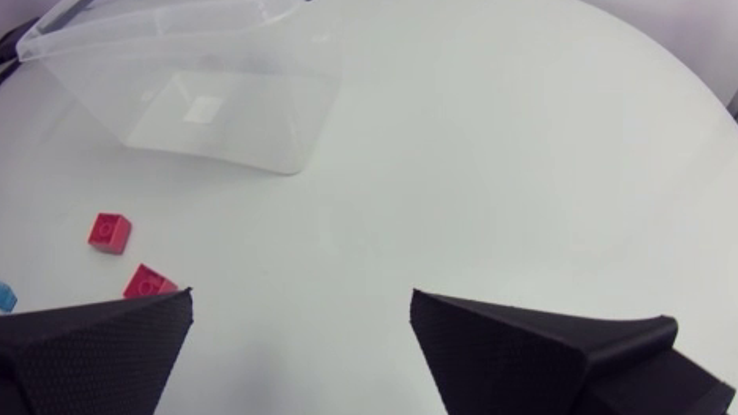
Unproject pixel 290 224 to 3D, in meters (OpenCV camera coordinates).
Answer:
(-0.062, 0.014, 0.281)

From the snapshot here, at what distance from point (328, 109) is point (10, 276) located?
415mm

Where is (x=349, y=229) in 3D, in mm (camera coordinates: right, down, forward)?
(-15, 17, 279)

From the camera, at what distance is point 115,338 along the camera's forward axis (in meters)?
0.055

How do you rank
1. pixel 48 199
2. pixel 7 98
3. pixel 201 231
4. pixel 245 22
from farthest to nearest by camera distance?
pixel 7 98 > pixel 48 199 > pixel 201 231 > pixel 245 22

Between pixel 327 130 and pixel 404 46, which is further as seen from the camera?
pixel 404 46

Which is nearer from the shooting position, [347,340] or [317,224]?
[347,340]

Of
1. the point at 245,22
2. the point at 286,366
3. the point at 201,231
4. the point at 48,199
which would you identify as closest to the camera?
the point at 245,22

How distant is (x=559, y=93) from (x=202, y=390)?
45.3 centimetres

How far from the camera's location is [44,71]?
473 millimetres

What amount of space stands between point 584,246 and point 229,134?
0.315m

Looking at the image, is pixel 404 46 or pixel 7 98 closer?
pixel 404 46

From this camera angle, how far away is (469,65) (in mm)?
382

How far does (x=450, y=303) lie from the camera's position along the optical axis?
87mm

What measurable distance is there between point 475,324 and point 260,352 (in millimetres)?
198

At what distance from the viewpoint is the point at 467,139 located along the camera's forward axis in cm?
32.4

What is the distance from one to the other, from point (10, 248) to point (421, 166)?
48.0cm

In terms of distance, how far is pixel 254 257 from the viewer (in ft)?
0.875

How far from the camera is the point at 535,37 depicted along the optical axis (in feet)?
1.382

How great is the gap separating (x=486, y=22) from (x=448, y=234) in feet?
1.094

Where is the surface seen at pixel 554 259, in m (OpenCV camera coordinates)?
(0.152, 0.041, 0.262)

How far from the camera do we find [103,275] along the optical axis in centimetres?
25.6

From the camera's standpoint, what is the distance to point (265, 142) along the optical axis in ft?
0.903
